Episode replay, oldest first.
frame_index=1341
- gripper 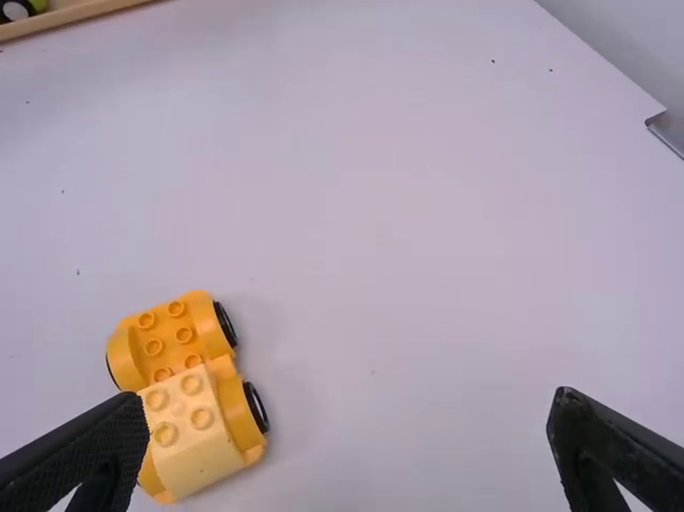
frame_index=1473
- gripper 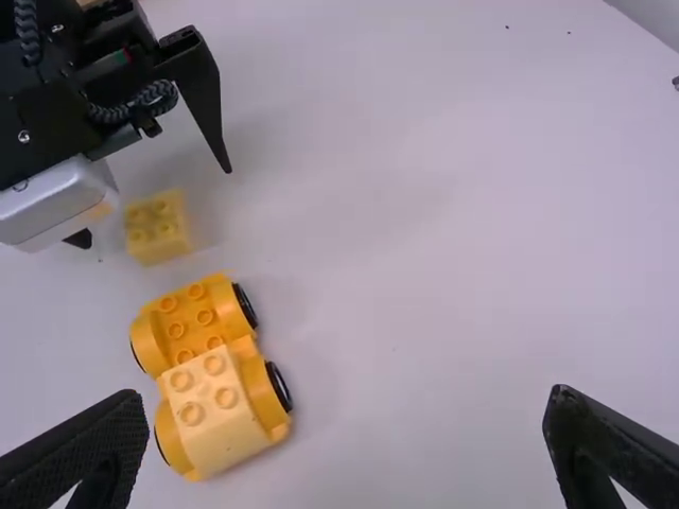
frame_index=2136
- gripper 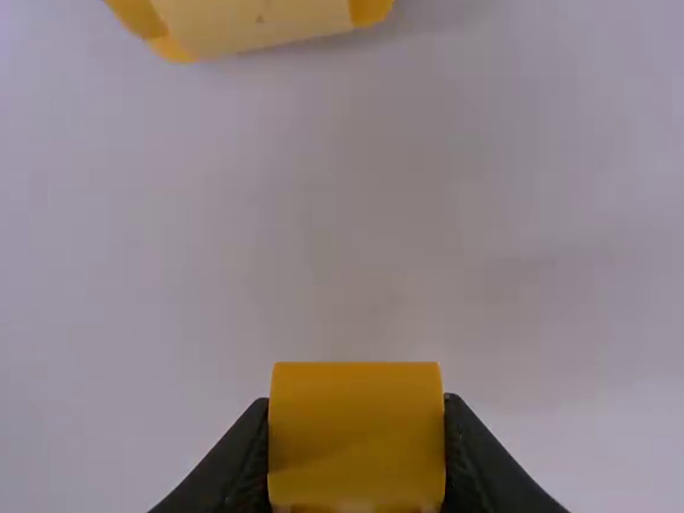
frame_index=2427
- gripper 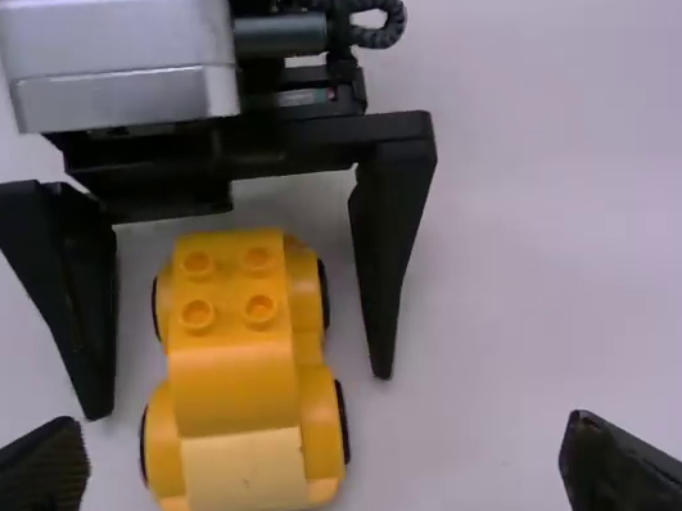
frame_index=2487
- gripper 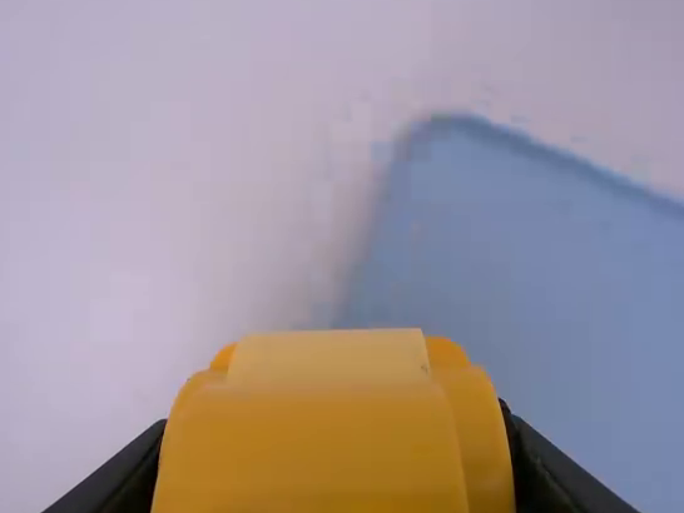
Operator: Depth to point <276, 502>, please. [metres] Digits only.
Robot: 0.063
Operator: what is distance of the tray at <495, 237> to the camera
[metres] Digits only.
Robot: 0.238
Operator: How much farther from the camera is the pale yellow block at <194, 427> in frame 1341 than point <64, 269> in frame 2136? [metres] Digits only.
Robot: 0.036
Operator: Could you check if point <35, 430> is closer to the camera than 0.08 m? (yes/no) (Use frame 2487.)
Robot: No
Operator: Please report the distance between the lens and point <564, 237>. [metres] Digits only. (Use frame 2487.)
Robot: 0.244
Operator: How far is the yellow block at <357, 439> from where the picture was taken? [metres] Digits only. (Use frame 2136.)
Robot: 0.082
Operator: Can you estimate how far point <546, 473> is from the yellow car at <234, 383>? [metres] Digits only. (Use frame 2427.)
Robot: 0.110
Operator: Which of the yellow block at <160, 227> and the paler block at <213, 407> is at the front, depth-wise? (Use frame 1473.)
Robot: paler block
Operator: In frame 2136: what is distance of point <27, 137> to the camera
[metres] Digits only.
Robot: 0.121
